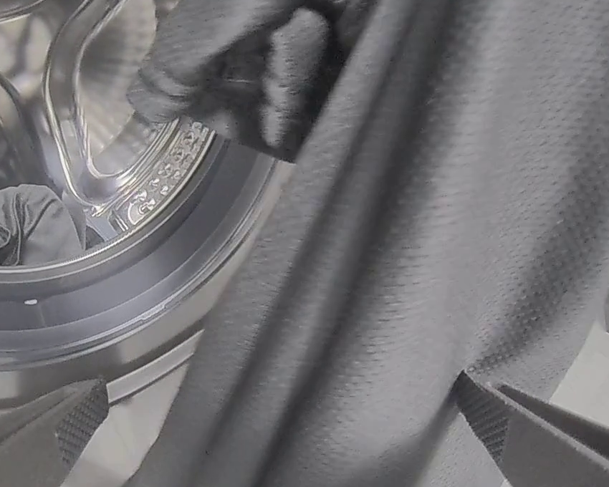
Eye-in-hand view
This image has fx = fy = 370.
Distance of the point at x=130, y=373 from the lens? Roughly is fine.
Answer: about 28 cm
the point at x=403, y=326 or the point at x=65, y=362 nearer to camera
Answer: the point at x=403, y=326
I'd like the distance from the camera to the point at x=483, y=283. Roughly is fine.
Answer: about 9 cm
Depth check: which is nearer the camera, the point at x=74, y=253 or the point at x=494, y=306?
Answer: the point at x=494, y=306
How far into the scene is the point at x=365, y=384, counting from the camera? Roughly is fine.
Answer: about 8 cm
